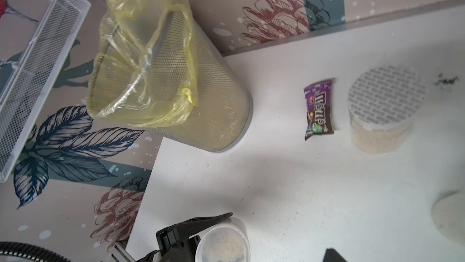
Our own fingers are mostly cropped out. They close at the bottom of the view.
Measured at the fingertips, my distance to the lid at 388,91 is 25.4 cm.
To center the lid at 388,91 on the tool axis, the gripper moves 17.3 cm to the right and 5.5 cm up.
